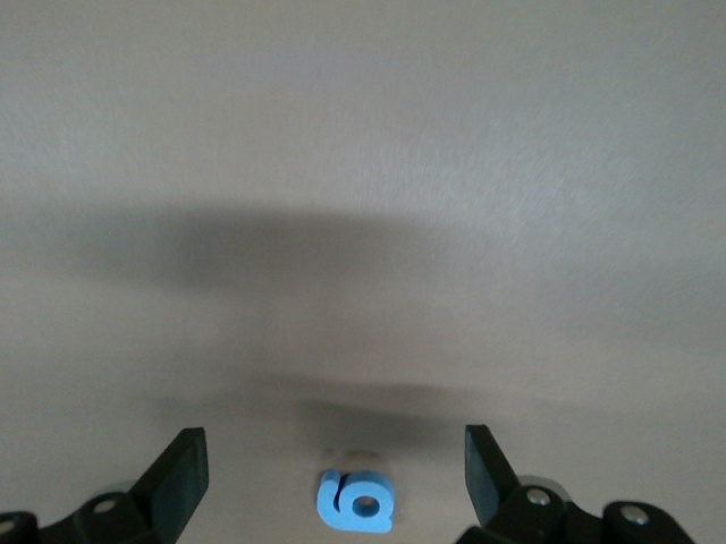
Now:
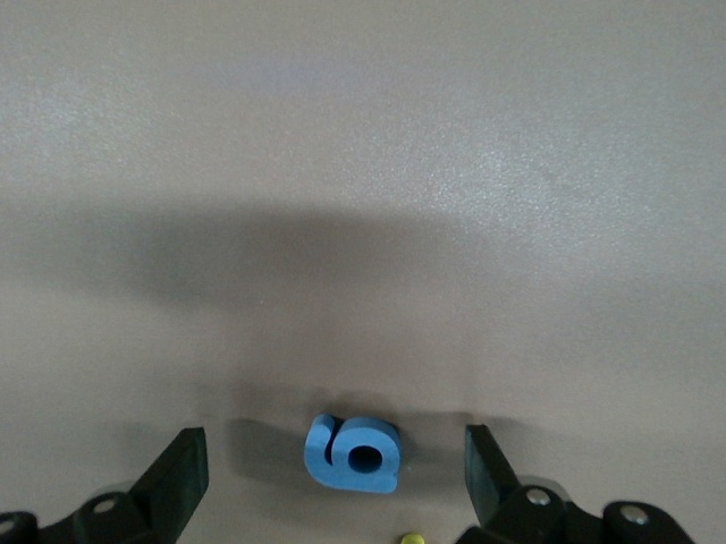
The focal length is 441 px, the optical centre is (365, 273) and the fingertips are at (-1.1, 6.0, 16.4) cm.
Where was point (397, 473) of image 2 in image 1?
[392, 516]
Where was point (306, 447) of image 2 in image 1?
[318, 497]
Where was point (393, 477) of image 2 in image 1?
[388, 519]
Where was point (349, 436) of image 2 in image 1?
[353, 489]
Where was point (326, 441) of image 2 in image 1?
[334, 493]
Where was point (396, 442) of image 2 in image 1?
[390, 491]
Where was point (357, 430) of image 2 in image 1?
[359, 483]
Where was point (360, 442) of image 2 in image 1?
[361, 493]
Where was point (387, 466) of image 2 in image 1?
[383, 510]
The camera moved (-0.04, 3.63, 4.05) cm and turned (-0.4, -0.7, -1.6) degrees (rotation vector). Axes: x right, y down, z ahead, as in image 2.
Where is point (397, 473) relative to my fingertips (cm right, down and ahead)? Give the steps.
Match in image 1: (392, 516)
Lens distortion: small
Without the rotation = (392, 516) rotated by (0.4, 0.7, 1.6) degrees = (391, 513)
Disparity in y = 513 − 473 = 40 px
Pixels from centre = 513 − 273 = 240 px
Depth = (focal length × move down − pixels from centre × move ahead) ÷ disparity = (441 × 3.63 − 240 × 4.05) ÷ 40 = (1600.83 − 972) ÷ 40 = 628.83 ÷ 40 = 15.7 cm
Right of the camera = (x − centre x) × depth ÷ focal length = (397 − 365) × 15.7 ÷ 441 = 1.1 cm
Down from the camera = (y − centre y) × depth ÷ focal length = (473 − 273) × 15.7 ÷ 441 = 7.1 cm
Offset = (right, down, depth) − fingertips = (1.1, 7.1, 15.7) − (-1.1, 6.0, 16.4) = (2.2, 1.1, -0.7) cm
Between the fingers? maybe
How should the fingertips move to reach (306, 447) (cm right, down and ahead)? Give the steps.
Match in image 1: (318, 497)
Lens distortion: small
Without the rotation = (318, 497) rotated by (0.4, 0.7, 1.6) degrees = (317, 492)
Disparity in y = 492 − 447 = 45 px
Pixels from centre = 492 − 273 = 219 px
Depth = (focal length × move down − pixels from centre × move ahead) ÷ disparity = (441 × 3.63 − 219 × 4.05) ÷ 45 = (1600.83 − 886.95) ÷ 45 = 713.88 ÷ 45 = 15.9 cm
Right of the camera = (x − centre x) × depth ÷ focal length = (306 − 365) × 15.9 ÷ 441 = -2.1 cm
Down from the camera = (y − centre y) × depth ÷ focal length = (447 − 273) × 15.9 ÷ 441 = 6.3 cm
Offset = (right, down, depth) − fingertips = (-2.1, 6.3, 15.9) − (-1.1, 6.0, 16.4) = (-1.0, 0.3, -0.5) cm
Between the fingers? yes
